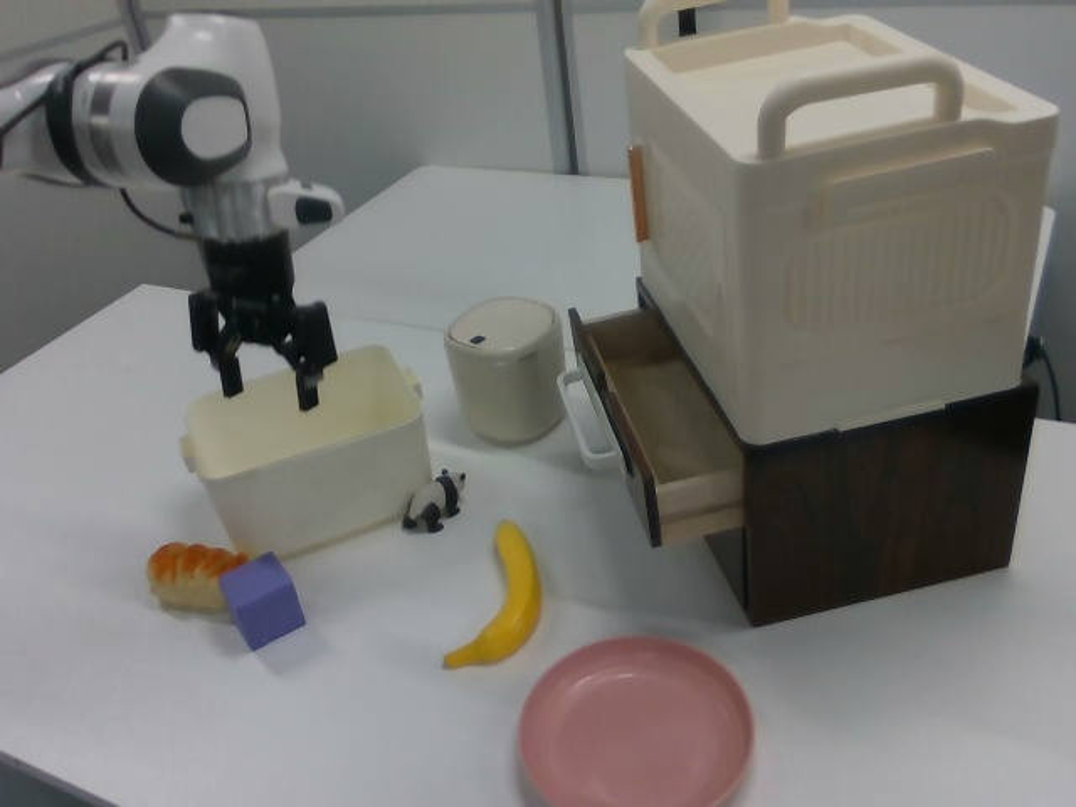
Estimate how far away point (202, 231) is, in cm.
88.4
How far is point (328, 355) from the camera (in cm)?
93.8
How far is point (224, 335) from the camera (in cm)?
95.5
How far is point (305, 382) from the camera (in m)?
0.945
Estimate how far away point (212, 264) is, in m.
0.903
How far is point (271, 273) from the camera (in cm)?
90.6
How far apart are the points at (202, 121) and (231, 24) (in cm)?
10.0
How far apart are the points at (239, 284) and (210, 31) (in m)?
0.211
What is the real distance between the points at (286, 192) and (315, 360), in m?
0.150
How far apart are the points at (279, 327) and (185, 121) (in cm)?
21.8
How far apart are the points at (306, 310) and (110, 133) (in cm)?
22.1
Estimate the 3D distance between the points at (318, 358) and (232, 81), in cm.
24.5
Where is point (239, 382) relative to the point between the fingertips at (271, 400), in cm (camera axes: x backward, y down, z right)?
-2.0, -1.8, -3.7
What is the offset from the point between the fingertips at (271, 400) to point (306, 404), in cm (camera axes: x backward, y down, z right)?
2.9, 0.3, 4.1
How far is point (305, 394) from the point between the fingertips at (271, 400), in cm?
5.3
